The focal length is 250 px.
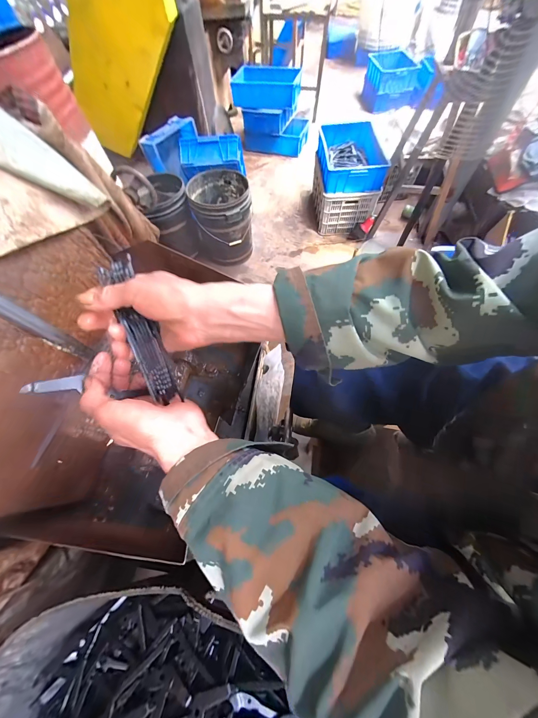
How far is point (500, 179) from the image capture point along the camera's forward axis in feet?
4.147

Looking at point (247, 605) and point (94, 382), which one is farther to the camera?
point (94, 382)

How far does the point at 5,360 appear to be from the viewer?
29.9 centimetres

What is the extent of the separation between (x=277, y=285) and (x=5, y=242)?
344 mm

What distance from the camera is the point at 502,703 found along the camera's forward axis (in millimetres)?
124

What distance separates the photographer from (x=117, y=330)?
0.796 ft

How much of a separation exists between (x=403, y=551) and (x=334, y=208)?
1921mm

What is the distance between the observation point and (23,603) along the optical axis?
355mm

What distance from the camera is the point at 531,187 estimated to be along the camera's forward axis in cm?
122.8

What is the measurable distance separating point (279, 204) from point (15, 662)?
2353mm

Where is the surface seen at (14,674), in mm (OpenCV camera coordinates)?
(-308, 381, 304)

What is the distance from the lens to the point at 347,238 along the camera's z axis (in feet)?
5.996

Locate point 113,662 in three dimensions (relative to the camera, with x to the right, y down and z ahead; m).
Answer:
(-0.203, 0.396, 0.329)

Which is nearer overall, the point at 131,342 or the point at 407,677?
the point at 407,677

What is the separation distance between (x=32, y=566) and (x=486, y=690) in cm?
50.9

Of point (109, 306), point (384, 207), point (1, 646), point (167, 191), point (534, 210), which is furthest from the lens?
point (384, 207)

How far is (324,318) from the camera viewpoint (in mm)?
237

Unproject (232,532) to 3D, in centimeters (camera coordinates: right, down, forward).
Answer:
(-2.8, 13.6, 19.7)

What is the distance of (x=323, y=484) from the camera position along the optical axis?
232mm

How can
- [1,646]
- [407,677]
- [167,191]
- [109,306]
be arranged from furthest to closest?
[167,191] > [1,646] > [109,306] > [407,677]

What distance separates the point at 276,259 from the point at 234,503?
5.877 ft

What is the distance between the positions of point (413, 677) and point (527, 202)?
6.058ft

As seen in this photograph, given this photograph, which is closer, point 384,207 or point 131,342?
point 131,342
